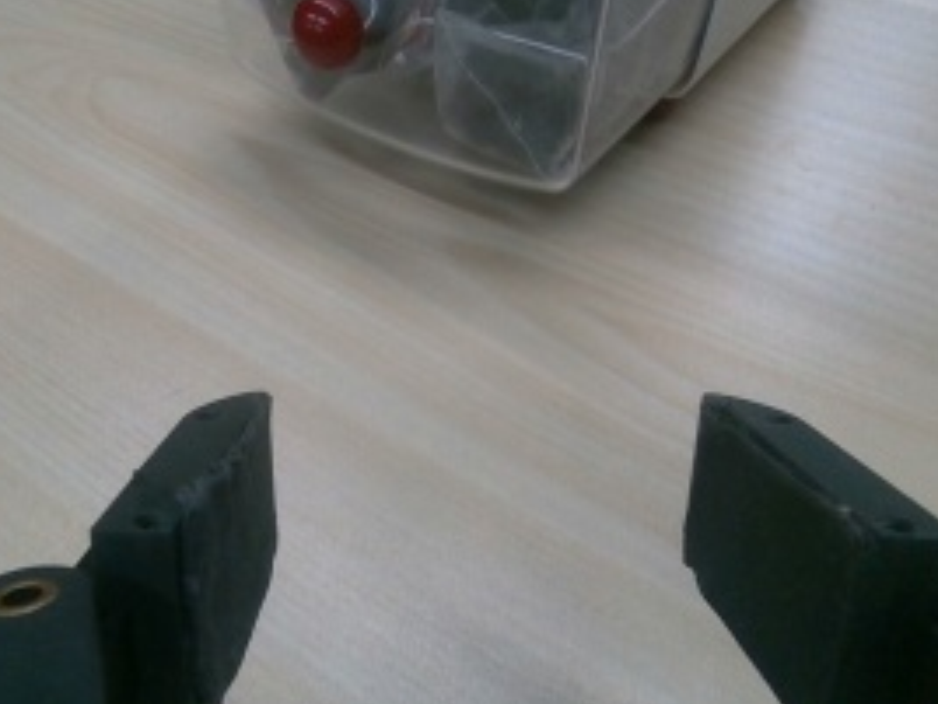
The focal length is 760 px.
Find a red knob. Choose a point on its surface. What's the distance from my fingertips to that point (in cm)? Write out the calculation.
Where the fingertips would meet: pixel (471, 436), depth ≈ 11.2 cm
Red knob: pixel (323, 26), depth ≈ 17.3 cm
Ahead = object depth − fingertip depth = 17.3 − 11.2 = 6.1 cm
Right of the fingertips ≈ -2.9 cm
Down from the fingertips ≈ -9.0 cm
Straight-line distance = √(ahead² + right² + down²) = √(6.1² + (-2.9)² + (-9.0)²) = 11.3 cm
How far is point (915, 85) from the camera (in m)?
0.26
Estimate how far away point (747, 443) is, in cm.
8.7
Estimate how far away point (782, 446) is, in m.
0.08
